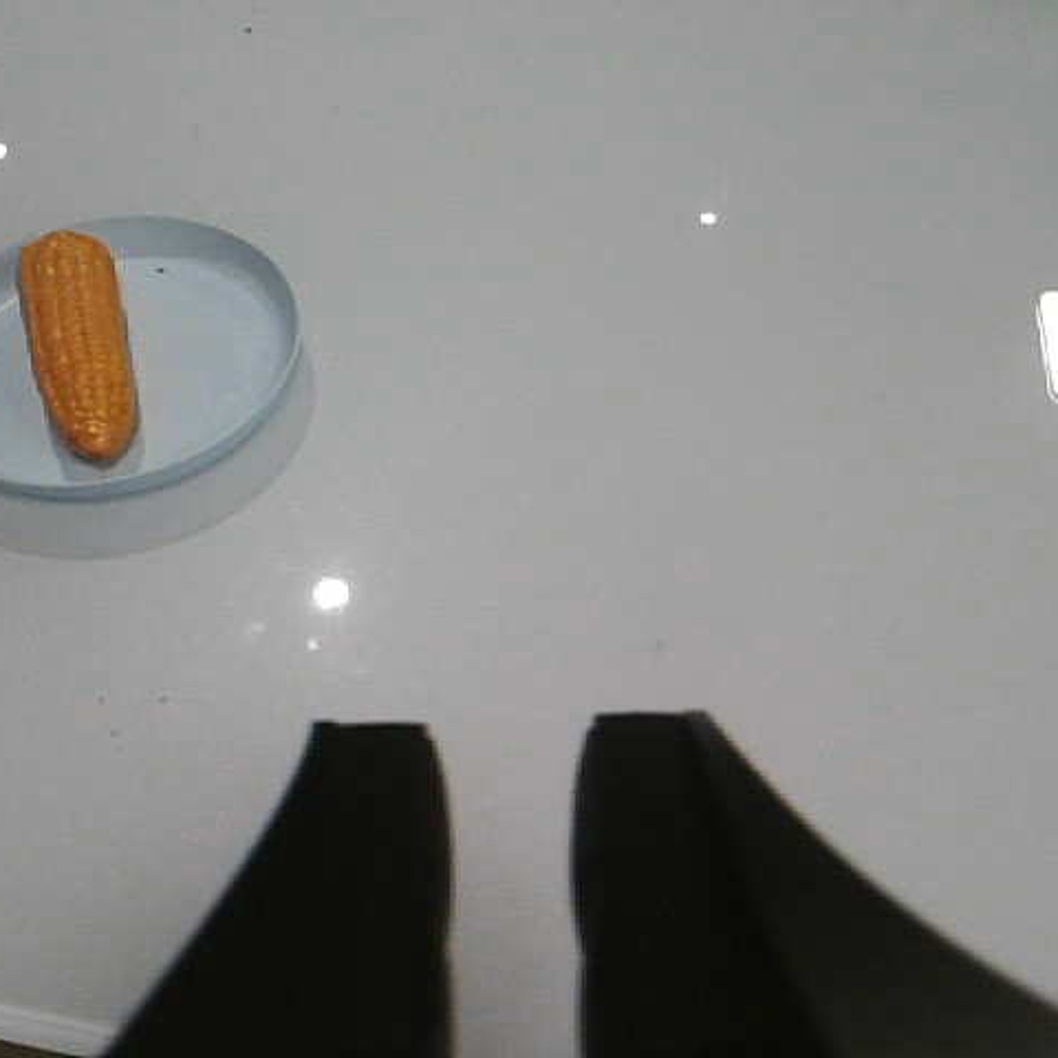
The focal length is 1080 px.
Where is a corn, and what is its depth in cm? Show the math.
Pixel: (69, 287)
Opposite edges: (31, 355), (126, 337)
Span in pixels = √((126 − 31)² + (355 − 337)²) = 97 px
True span ≈ 4.2 cm
Distance = focal length × true span ÷ span in pixels = 1080 × 4.2 ÷ 97 = 46.8 cm
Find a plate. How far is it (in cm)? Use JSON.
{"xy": [212, 309], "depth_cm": 56.0}
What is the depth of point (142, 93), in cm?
67.8
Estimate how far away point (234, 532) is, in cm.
47.7
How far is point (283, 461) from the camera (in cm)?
50.1
